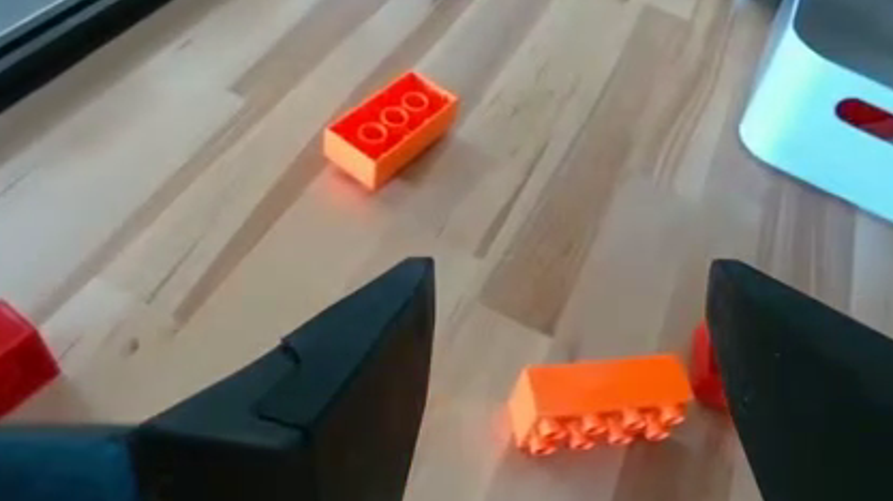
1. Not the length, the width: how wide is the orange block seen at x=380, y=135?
3.7 cm
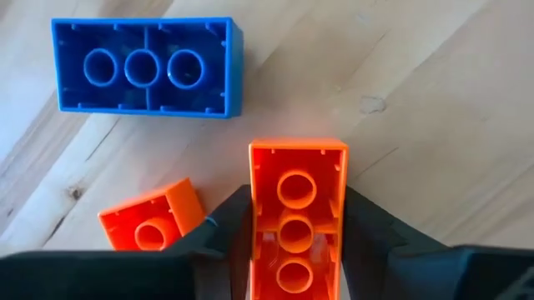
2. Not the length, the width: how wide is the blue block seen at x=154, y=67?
3.1 cm
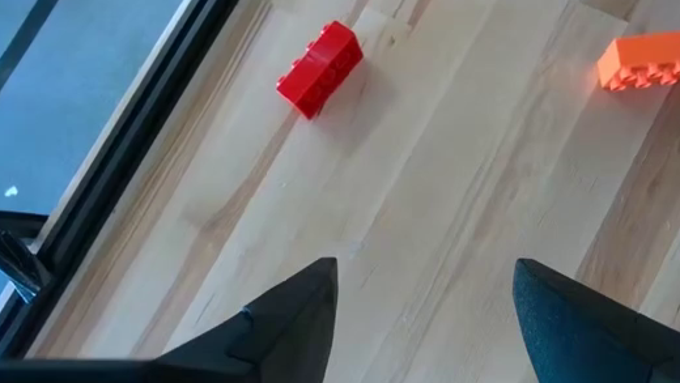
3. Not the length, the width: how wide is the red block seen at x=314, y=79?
3.2 cm
